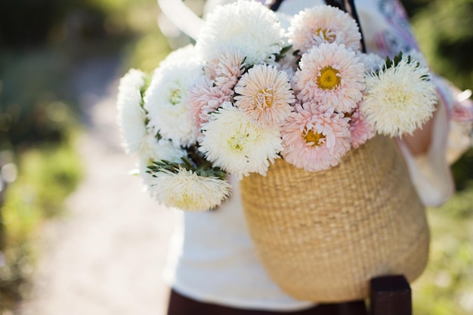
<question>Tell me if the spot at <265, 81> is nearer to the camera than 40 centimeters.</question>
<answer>nope</answer>
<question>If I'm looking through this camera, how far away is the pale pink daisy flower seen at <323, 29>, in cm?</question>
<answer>107.9 centimeters</answer>
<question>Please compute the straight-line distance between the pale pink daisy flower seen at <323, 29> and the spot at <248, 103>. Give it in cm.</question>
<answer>16.1 centimeters</answer>
